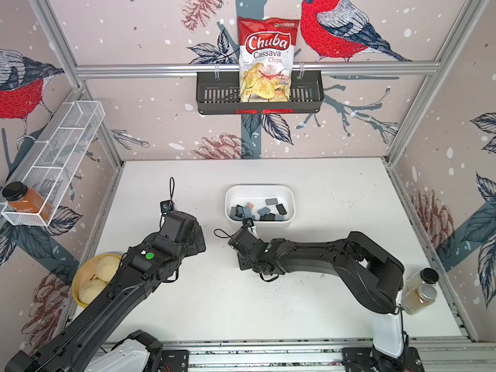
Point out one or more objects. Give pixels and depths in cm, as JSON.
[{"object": "Chuba cassava chips bag", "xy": [266, 69], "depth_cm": 86.7}]
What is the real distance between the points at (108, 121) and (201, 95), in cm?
43.5
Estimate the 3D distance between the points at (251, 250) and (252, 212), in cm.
32.3
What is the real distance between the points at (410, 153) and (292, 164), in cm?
47.3
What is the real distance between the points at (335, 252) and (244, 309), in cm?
41.4
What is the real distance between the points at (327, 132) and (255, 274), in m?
0.667
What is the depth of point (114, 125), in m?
1.144
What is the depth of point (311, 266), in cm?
58.7
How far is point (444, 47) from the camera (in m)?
0.900
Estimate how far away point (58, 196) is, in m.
0.722
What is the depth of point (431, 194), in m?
1.030
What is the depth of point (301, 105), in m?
0.946
